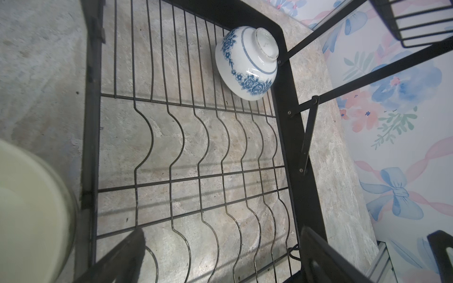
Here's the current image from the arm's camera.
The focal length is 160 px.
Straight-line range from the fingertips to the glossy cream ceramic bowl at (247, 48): 8.9 in.
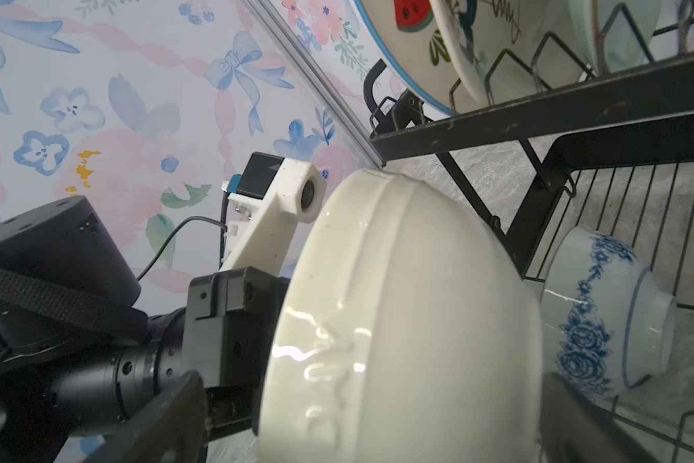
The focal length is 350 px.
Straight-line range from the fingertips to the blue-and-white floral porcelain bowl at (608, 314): 7.2 in.
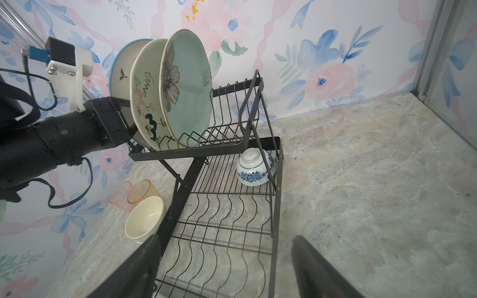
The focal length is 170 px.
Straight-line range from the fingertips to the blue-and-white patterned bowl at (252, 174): 13.7 in.
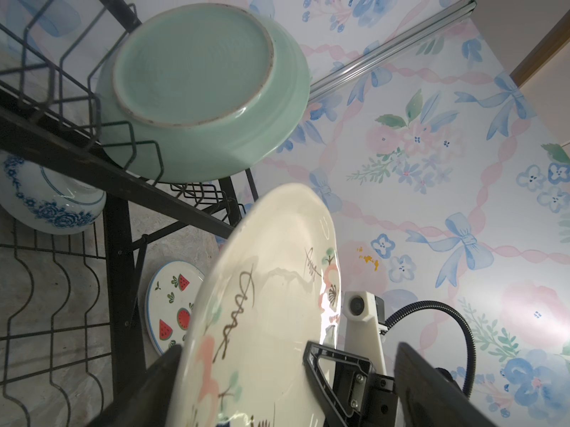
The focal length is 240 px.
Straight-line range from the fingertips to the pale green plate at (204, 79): 7.9 in.
